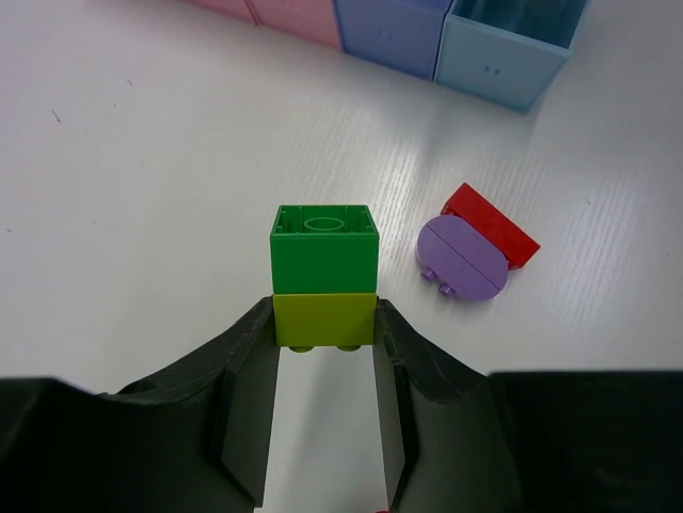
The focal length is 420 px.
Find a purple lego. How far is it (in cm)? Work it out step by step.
Position in the image: (456, 257)
Endpoints: (422, 230), (496, 294)
Size in pixels = √((496 − 422)² + (294 − 230)²) = 98 px
Physical size ≈ 6.1 cm
Distance from the camera = focal length × physical size ÷ size in pixels = 420 × 6.1 ÷ 98 = 26.1 cm
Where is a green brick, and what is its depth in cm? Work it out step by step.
Position in the image: (323, 245)
Endpoints: (271, 249), (378, 249)
Size in pixels = 378 − 271 = 107 px
Physical size ≈ 3.1 cm
Distance from the camera = focal length × physical size ÷ size in pixels = 420 × 3.1 ÷ 107 = 12.2 cm
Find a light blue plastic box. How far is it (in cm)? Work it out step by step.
Position in the image: (506, 48)
Endpoints: (445, 19), (567, 59)
Size in pixels = √((567 − 445)² + (59 − 19)²) = 128 px
Physical size ≈ 7.2 cm
Distance from the camera = focal length × physical size ÷ size in pixels = 420 × 7.2 ÷ 128 = 23.6 cm
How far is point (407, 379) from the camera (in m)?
0.078
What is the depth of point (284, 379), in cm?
29.9
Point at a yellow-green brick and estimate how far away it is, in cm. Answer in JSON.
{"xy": [312, 321], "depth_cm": 12.9}
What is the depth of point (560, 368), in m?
0.280
